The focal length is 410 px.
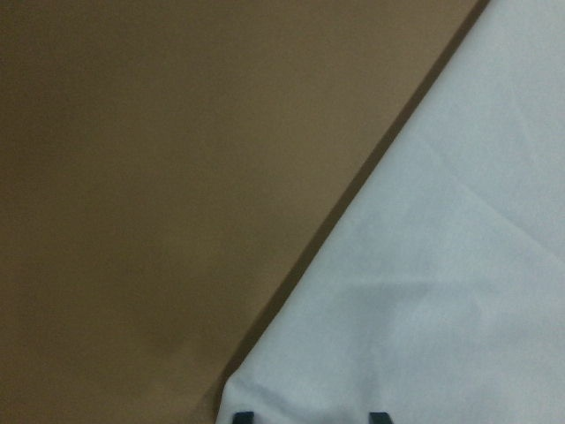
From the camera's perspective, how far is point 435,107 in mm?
184

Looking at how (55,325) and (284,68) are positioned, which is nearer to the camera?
(55,325)

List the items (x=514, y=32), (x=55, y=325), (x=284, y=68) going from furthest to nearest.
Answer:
1. (x=514, y=32)
2. (x=284, y=68)
3. (x=55, y=325)

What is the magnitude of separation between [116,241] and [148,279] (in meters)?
0.019

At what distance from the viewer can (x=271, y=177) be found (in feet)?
0.558

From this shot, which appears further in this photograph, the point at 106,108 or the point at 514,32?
the point at 514,32

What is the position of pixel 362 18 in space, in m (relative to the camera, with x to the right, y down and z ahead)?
(0.035, -0.087, 0.181)

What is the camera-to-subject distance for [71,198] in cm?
15.5

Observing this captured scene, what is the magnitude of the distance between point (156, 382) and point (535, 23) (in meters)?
0.234

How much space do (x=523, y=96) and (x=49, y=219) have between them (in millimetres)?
212

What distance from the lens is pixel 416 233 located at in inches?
7.10

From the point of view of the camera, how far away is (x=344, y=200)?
17.6 centimetres

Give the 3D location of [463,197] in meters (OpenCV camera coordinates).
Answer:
(0.081, -0.008, 0.185)

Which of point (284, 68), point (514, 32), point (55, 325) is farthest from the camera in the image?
point (514, 32)

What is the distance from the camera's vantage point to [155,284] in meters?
0.160

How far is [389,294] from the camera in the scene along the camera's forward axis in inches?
6.96

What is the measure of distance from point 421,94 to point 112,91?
13.1cm

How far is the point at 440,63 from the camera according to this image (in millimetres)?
187

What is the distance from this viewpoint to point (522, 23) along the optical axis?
19.5 centimetres

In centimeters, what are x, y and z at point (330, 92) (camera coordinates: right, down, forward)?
(2.1, -5.3, 17.7)

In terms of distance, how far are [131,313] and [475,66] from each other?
0.184m

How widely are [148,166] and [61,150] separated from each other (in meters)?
0.032
